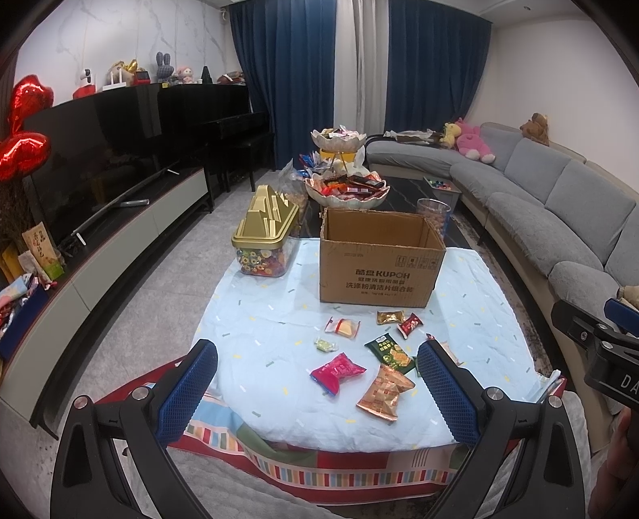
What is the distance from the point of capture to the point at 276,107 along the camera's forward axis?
7.936 feet

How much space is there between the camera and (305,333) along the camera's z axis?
0.454 meters

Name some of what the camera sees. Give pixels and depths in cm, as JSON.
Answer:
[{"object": "orange packet", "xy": [385, 393], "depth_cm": 32.0}]

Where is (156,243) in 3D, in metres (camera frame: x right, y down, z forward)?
(-0.979, -0.105, 1.257)

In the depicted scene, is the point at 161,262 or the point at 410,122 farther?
the point at 410,122

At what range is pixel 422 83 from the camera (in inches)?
83.13

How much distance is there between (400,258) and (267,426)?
0.359 metres

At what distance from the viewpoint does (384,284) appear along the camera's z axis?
0.470 metres

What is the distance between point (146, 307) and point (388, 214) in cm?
120.7

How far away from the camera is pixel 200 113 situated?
166.7cm

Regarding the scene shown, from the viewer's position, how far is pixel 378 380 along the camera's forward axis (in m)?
0.343

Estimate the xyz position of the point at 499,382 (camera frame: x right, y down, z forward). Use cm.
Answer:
(34.1, 22.6, 33.1)

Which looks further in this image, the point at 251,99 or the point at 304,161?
the point at 251,99

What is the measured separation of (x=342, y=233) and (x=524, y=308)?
46.17 inches

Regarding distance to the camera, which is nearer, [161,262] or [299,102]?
[161,262]

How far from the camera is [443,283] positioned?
22.31 inches

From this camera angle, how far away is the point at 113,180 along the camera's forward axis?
3.593 feet

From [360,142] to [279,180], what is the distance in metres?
0.304
